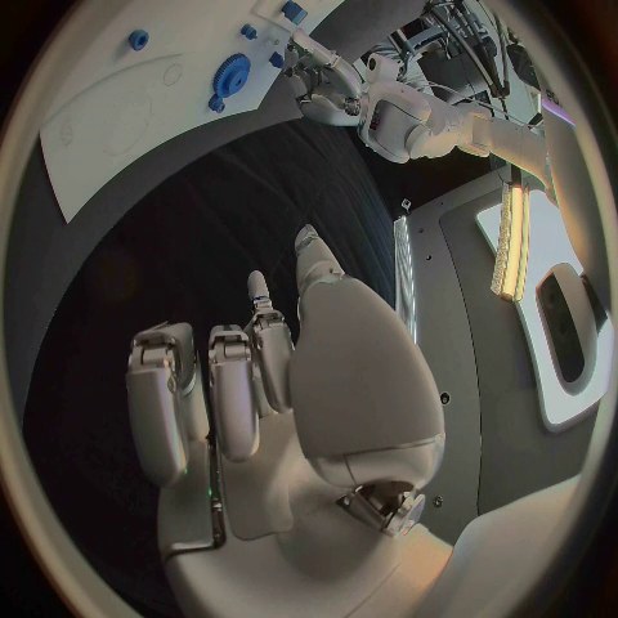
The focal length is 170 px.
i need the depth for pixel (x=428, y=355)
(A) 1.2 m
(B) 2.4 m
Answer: (A)
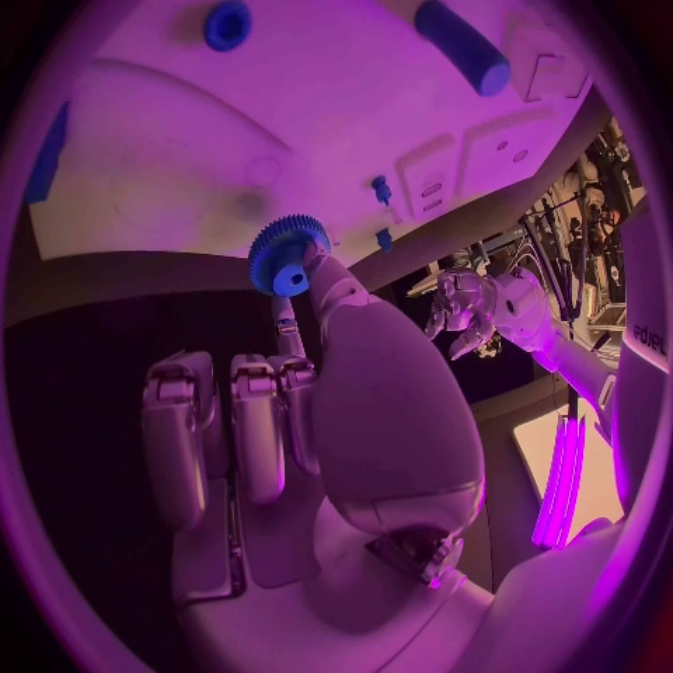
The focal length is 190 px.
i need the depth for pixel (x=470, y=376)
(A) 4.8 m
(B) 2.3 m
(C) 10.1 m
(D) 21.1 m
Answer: (B)
